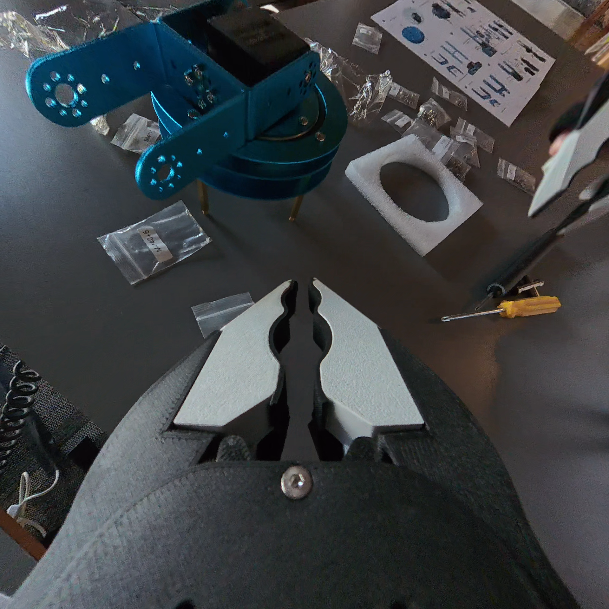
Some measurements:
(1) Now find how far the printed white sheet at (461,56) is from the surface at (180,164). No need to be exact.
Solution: 59 cm
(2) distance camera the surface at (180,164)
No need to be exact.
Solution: Estimated at 11 cm.
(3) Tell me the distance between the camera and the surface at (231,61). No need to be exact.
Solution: Looks like 13 cm.
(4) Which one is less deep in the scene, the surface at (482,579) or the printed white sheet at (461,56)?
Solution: The surface at (482,579) is the nearer one.
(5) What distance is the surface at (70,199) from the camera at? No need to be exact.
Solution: Its depth is about 18 cm.
